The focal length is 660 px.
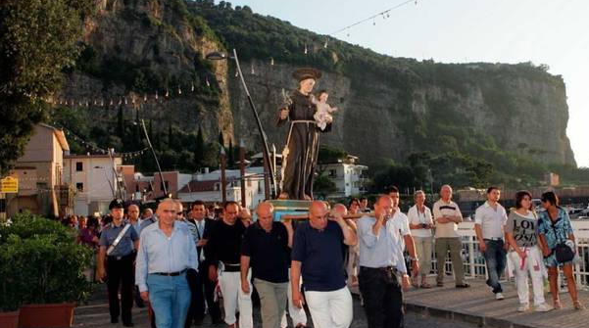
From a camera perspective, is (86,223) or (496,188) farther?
(86,223)

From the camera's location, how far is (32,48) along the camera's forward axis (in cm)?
1716

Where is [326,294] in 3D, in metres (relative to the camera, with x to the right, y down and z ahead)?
(0.29, 1.16, 5.90)

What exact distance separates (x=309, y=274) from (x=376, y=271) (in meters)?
0.95

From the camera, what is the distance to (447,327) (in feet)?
27.7

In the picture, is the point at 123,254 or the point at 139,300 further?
the point at 139,300

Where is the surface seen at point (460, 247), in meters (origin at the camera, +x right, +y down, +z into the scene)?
(2.87, 1.44, 11.47)

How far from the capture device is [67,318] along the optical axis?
971cm

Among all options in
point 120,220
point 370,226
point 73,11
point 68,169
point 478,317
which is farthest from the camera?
point 68,169

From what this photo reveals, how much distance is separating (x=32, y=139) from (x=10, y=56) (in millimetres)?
40377

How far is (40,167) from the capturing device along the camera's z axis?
180 feet

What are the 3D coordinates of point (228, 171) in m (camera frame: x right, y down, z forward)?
(-7.63, 0.91, 76.72)

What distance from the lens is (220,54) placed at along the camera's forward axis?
1781 cm

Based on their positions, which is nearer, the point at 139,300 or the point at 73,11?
the point at 139,300

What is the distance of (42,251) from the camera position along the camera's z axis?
9.44 m

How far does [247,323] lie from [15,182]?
1069 cm

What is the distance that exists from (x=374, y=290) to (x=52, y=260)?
5.18m

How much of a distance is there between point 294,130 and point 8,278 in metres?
4.59

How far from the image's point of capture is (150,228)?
6.57m

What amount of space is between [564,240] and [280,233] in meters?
4.00

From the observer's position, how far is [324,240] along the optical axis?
237 inches

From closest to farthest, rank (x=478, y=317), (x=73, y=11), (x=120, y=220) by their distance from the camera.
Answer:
1. (x=478, y=317)
2. (x=120, y=220)
3. (x=73, y=11)

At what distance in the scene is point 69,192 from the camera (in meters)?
55.5
